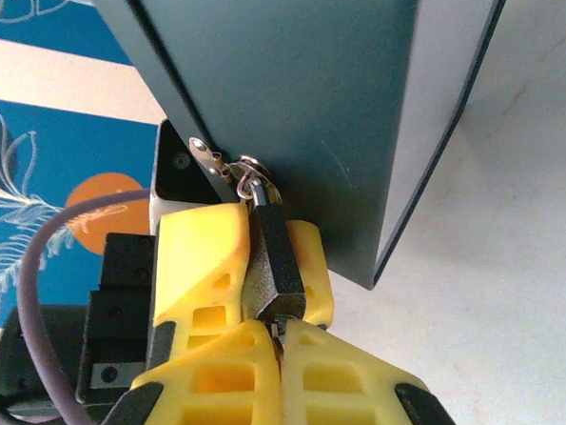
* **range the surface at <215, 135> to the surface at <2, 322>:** 77.1 cm
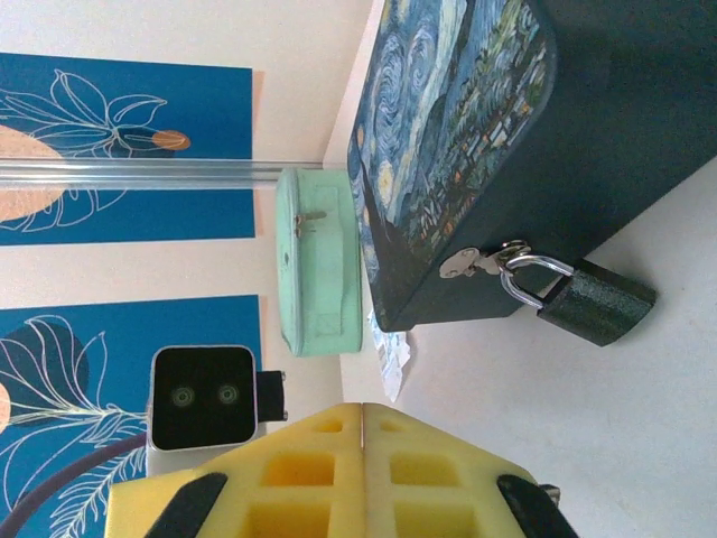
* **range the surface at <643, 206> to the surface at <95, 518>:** 80.7 cm
